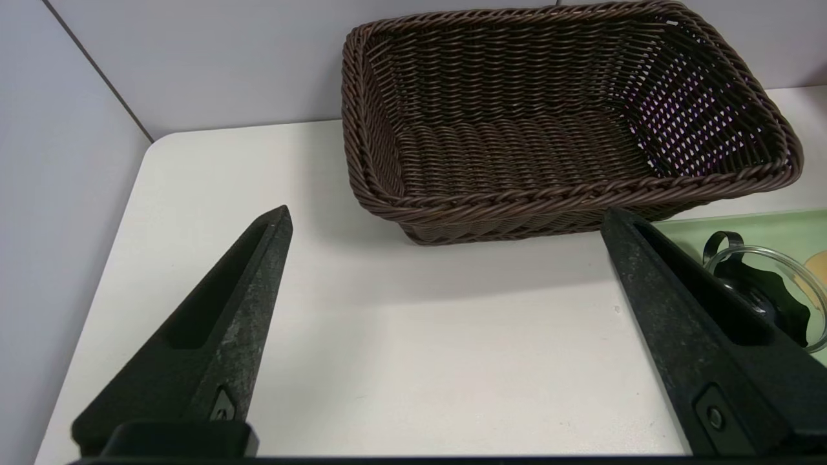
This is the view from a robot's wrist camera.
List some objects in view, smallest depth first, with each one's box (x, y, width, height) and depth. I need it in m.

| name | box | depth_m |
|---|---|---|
| clear glass bowl | [704, 245, 123, 108] | 0.299 |
| green tray | [654, 210, 173, 155] | 0.339 |
| brown wicker basket | [342, 2, 461, 242] | 0.408 |

